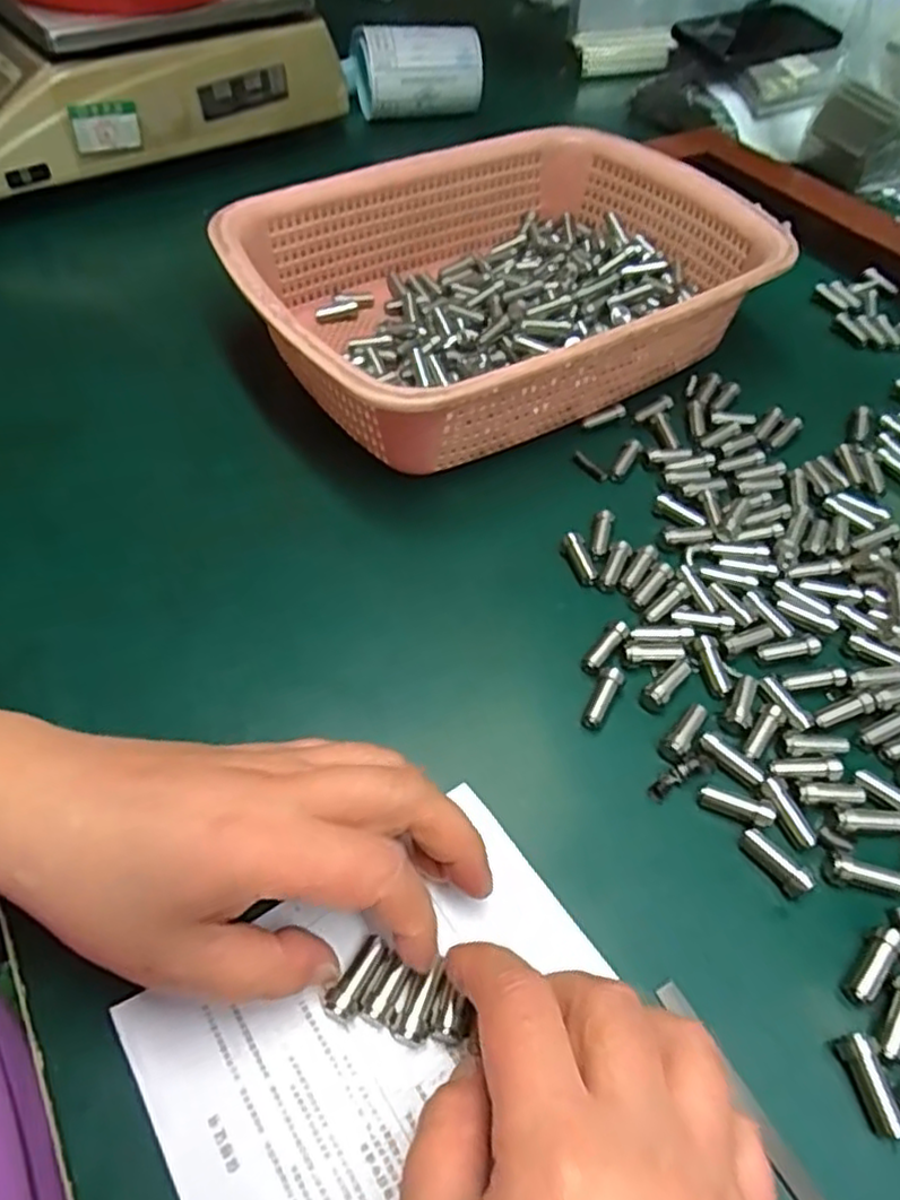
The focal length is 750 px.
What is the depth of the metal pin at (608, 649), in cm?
32.9
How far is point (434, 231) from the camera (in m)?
0.414
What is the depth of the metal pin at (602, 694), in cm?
31.4
